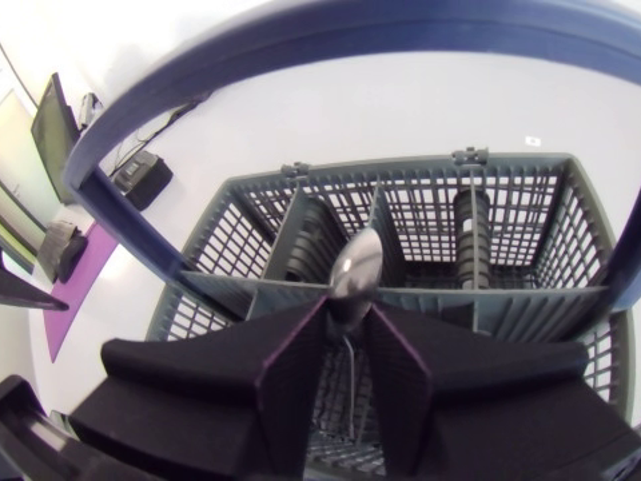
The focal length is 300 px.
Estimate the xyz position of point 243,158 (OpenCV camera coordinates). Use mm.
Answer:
(-123, -128, 458)

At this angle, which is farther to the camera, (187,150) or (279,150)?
(187,150)

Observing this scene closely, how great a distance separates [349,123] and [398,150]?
0.11m

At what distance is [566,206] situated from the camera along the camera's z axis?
0.13 m

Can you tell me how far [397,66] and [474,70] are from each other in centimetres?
14.6

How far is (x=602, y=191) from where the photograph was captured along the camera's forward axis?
0.20 meters

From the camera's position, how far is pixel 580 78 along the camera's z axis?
0.29m

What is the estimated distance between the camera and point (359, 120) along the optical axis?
1.309 ft

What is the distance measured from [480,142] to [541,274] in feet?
0.59

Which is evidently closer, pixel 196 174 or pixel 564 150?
pixel 564 150

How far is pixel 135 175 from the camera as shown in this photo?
506 mm

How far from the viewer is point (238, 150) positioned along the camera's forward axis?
1.585 ft

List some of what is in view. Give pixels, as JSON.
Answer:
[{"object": "spoon", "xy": [361, 271]}, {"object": "blue handle", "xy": [401, 39]}, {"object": "basket", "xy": [521, 229]}]

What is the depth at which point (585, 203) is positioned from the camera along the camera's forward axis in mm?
107

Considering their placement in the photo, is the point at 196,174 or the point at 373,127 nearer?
the point at 373,127

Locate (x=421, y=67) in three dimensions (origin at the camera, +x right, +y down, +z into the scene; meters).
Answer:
(0.168, -0.298, 0.441)

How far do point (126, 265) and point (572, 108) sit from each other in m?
0.70

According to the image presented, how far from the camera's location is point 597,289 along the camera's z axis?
0.09 meters
